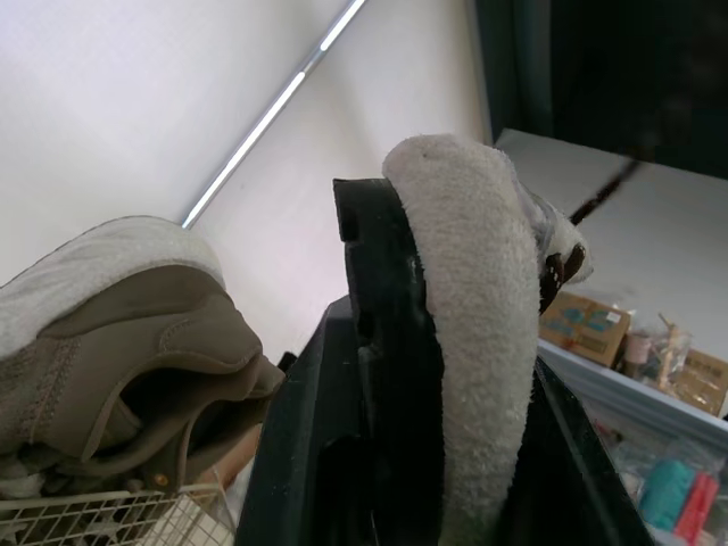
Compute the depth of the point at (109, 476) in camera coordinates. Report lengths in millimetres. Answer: 221mm
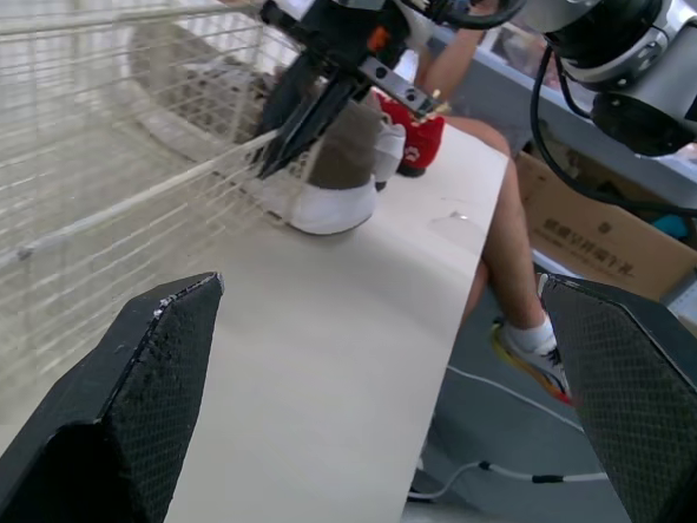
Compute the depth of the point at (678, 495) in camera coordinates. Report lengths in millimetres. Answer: 63mm
